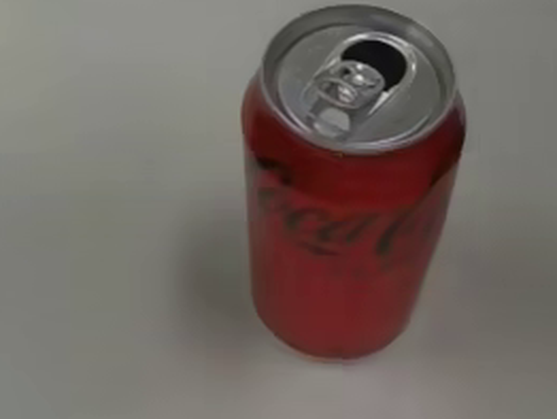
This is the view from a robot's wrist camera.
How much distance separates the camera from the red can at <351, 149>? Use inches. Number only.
8.7
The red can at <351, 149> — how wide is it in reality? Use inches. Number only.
2.4
